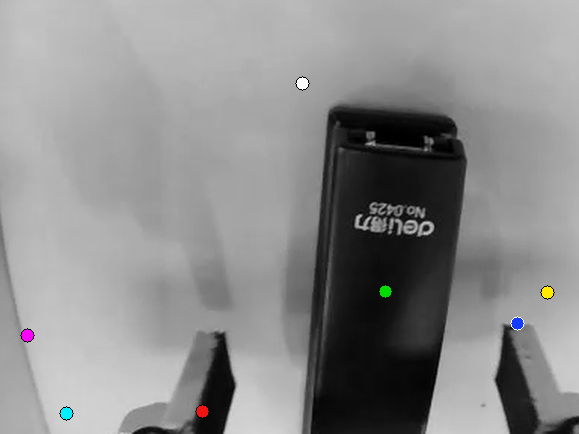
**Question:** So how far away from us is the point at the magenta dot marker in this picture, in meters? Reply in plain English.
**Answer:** The point at the magenta dot marker has a depth from the camera of 0.176 m.

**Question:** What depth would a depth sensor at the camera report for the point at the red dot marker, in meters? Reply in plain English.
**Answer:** The camera sees the point at the red dot marker at a depth of 0.112 m.

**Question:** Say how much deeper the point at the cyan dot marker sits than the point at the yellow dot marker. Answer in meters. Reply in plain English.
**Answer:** The point at the cyan dot marker is more remote from the camera than the point at the yellow dot marker by 0.039 m.

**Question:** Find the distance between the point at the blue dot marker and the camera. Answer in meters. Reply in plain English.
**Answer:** The image puts the point at the blue dot marker at a depth of 0.154 m.

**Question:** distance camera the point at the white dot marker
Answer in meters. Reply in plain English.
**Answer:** Seen from the camera, the point at the white dot marker lies at a depth of 0.135 m.

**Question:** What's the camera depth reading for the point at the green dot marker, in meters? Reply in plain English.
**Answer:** The image puts the point at the green dot marker at a depth of 0.114 m.

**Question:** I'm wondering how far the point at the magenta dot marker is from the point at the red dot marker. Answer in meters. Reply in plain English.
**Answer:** The actual distance between the point at the red dot marker and the point at the magenta dot marker is close to 0.098 m.

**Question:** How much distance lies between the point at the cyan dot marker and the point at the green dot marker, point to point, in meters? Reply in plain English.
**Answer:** The distance from the point at the cyan dot marker to the point at the green dot marker is 0.143 m.

